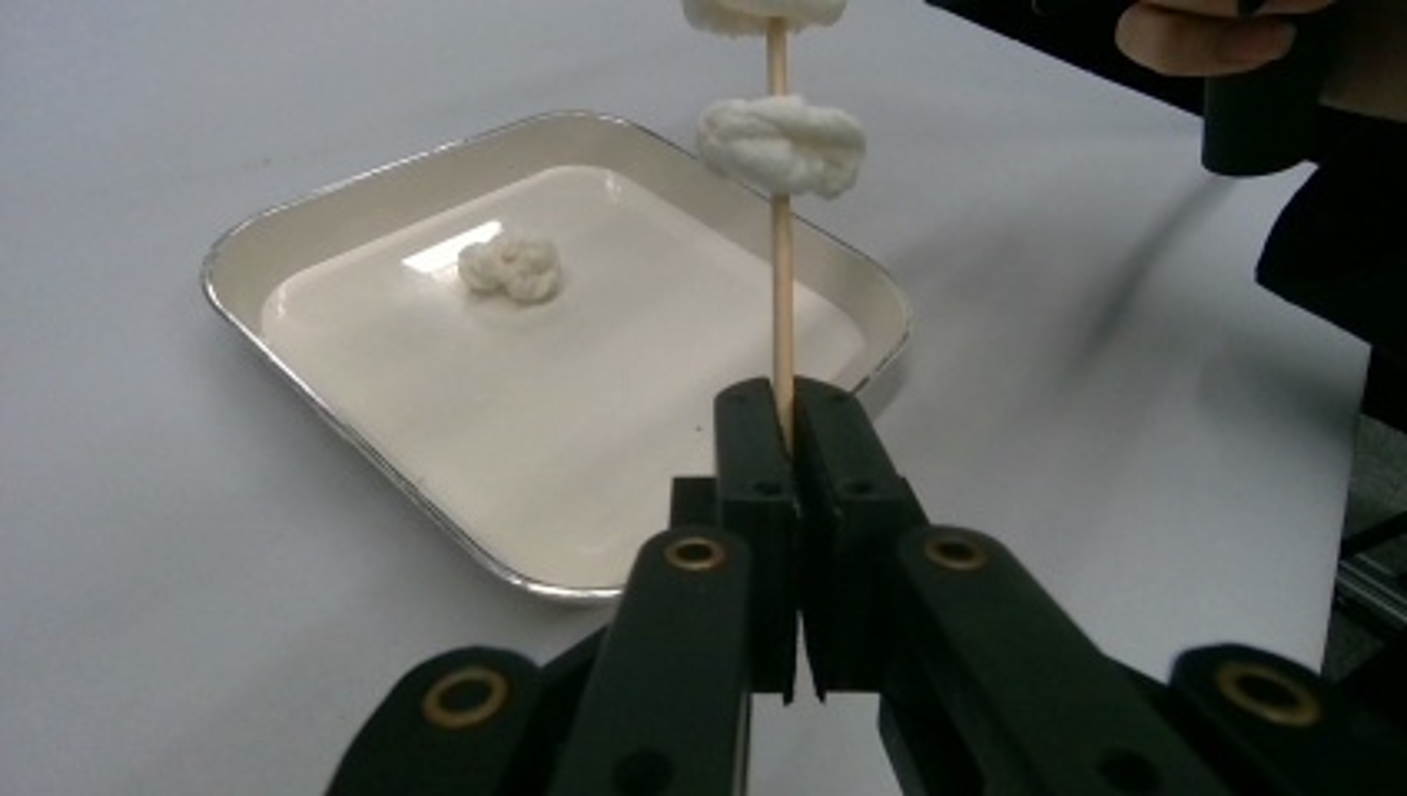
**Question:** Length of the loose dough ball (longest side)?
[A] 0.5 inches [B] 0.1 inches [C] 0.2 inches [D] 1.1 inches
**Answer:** D

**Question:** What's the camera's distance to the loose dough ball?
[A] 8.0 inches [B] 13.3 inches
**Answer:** A

